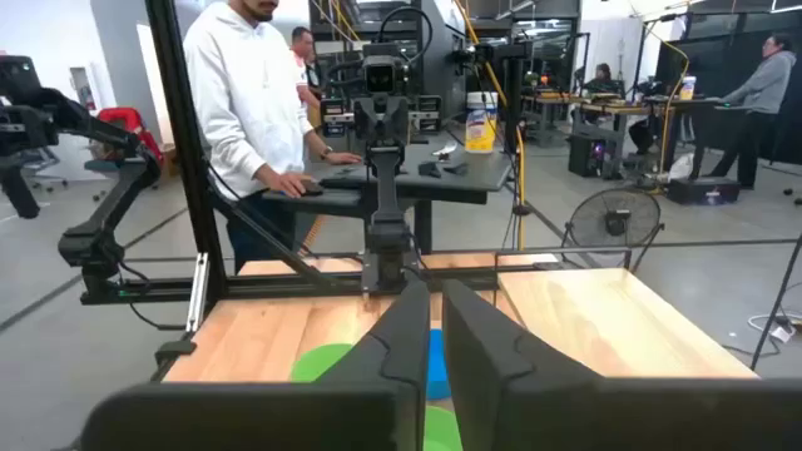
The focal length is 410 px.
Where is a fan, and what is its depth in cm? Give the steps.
Pixel: (617, 218)
Endpoints: (577, 208), (654, 237)
Size in the image = sqrt((654 - 577)^2 + (237 - 208)^2) = 82 px
True size ≈ 52.9 cm
Distance = focal length * true size / size in the image = 410 * 52.9 / 82 = 264.5 cm
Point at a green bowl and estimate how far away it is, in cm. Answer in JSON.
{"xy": [323, 356], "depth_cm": 61.2}
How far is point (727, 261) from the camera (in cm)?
279.4
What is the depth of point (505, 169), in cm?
125.9
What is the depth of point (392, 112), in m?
0.583
